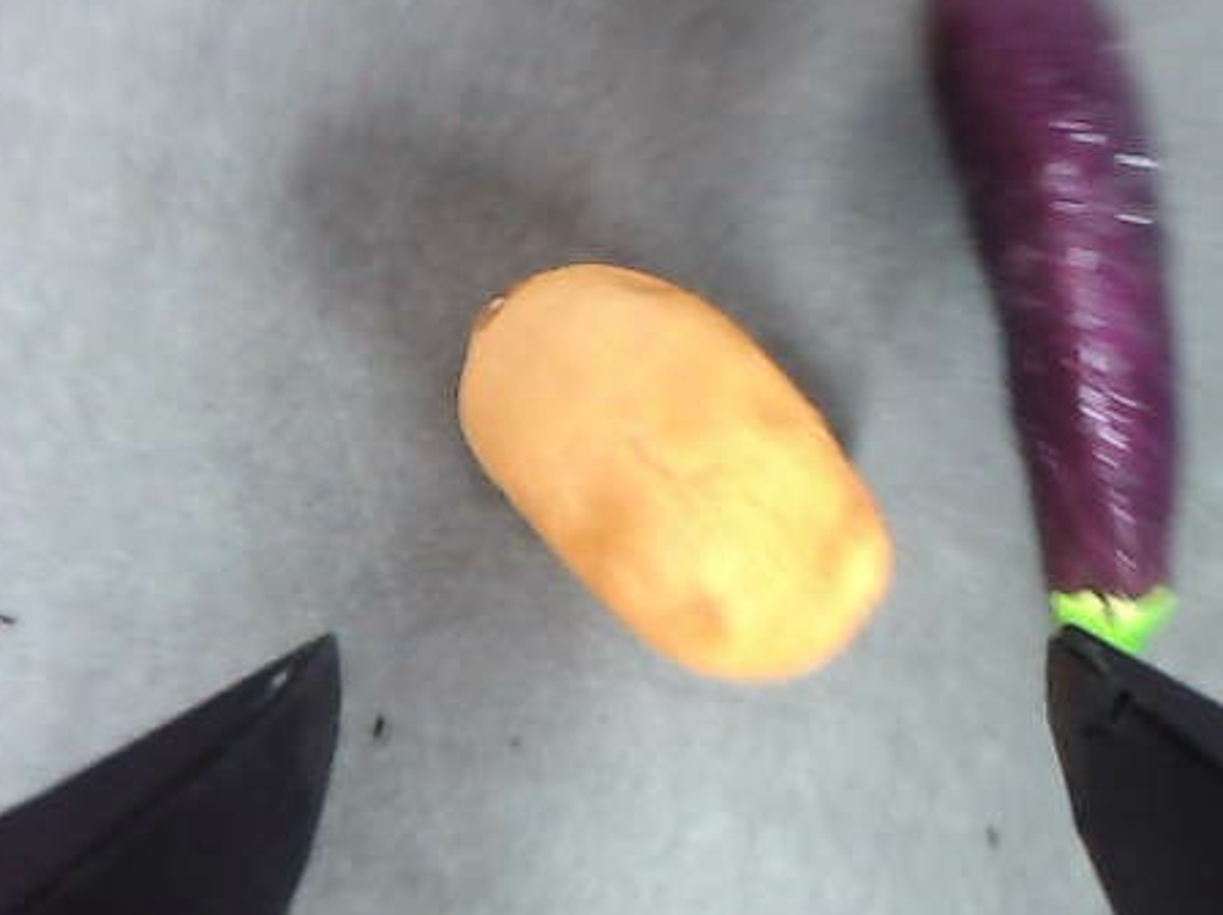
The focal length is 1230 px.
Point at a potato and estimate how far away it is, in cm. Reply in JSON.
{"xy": [674, 467], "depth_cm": 21.8}
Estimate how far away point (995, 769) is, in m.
0.301
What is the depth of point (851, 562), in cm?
23.7
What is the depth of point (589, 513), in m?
0.219
